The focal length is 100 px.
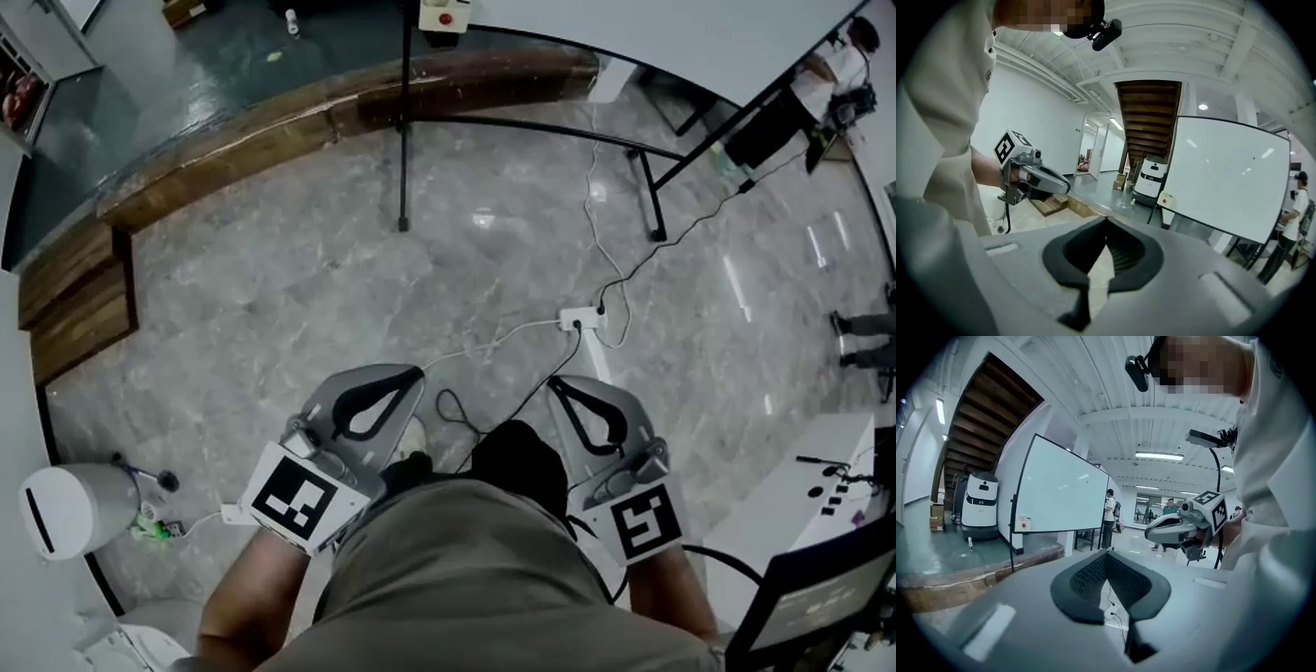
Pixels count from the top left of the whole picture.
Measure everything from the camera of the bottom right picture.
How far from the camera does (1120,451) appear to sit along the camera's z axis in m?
2.789

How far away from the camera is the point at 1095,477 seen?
1367 mm

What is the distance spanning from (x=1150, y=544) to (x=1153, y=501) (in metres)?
2.113

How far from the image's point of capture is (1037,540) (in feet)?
5.596

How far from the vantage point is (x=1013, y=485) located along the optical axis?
1.082m

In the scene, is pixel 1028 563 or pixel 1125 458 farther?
pixel 1125 458

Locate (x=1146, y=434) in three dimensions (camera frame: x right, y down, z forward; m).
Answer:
(0.918, -1.554, 1.885)

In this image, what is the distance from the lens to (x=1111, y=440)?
236.9 cm

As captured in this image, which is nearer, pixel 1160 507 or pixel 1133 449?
pixel 1133 449

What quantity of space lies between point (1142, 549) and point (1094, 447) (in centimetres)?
342.3

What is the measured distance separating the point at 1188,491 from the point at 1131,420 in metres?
4.547

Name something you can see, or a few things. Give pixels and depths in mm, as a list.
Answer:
- eraser (1022,524): 616 mm
- whiteboard (1061,490): 978 mm

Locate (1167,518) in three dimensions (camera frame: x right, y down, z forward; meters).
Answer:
(0.149, 0.037, 0.214)

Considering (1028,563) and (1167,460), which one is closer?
(1028,563)

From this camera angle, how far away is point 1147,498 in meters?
4.580

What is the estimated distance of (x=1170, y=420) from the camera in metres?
1.333

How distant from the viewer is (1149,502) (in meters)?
4.553

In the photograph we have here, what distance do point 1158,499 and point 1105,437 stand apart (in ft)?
12.050
